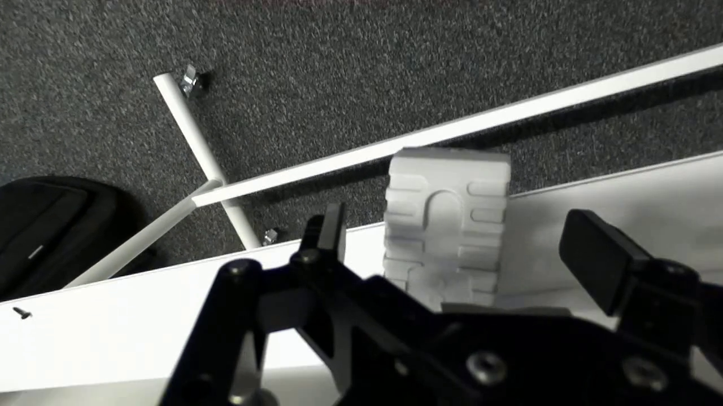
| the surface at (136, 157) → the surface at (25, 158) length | 377 mm |
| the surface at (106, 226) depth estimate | 1062 mm |
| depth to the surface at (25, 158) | 1187 mm |
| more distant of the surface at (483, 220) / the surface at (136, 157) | the surface at (136, 157) |
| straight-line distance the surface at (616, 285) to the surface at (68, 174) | 1405 mm |
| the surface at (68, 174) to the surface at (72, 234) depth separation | 164 mm |
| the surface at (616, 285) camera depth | 130 mm |
